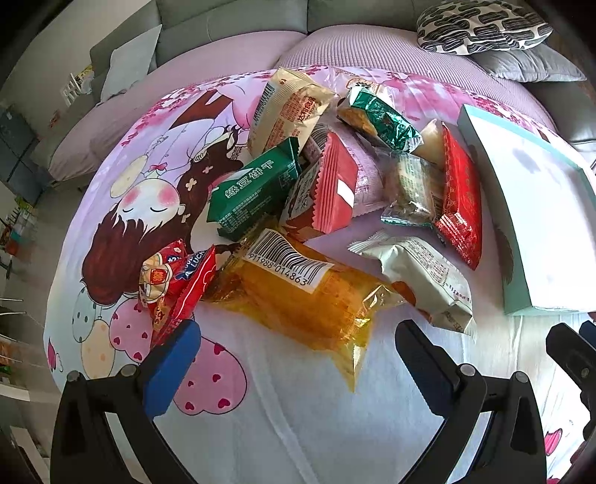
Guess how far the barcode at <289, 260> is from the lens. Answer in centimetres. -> 11.7
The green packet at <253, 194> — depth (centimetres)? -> 14.5
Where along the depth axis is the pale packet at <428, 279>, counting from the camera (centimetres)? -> 9.8
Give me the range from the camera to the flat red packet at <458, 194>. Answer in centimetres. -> 12.4
